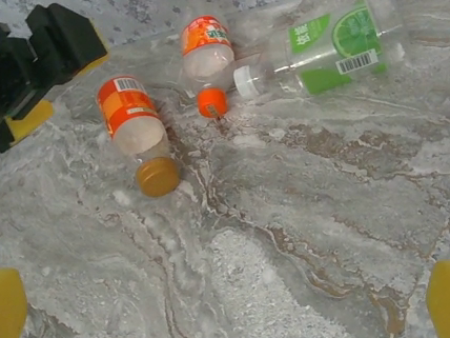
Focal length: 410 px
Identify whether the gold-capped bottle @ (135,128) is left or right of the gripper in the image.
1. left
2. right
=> 1. left
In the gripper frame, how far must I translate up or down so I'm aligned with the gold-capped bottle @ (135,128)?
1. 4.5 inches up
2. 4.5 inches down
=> 2. 4.5 inches down
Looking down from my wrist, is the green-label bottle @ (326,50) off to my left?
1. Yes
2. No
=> 2. No
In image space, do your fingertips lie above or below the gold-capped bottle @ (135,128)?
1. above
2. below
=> 2. below
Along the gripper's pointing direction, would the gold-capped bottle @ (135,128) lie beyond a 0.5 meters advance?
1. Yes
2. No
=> 2. No
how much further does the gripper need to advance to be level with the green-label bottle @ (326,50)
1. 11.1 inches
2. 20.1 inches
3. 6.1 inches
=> 1. 11.1 inches
